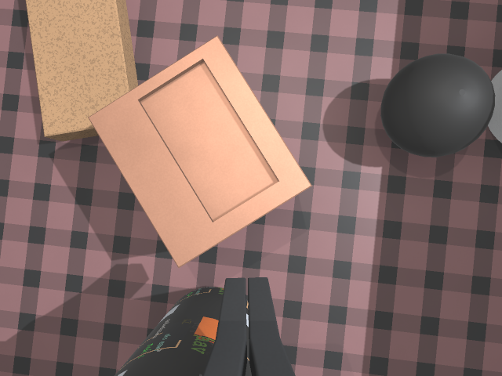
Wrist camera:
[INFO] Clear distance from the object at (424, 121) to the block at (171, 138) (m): 0.06
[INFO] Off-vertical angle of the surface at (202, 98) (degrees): 90
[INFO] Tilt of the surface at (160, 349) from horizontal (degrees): 90
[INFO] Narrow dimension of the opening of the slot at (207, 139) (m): 0.03
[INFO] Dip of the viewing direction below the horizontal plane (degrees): 87
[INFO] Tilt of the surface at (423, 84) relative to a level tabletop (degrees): 36
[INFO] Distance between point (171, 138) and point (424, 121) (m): 0.13
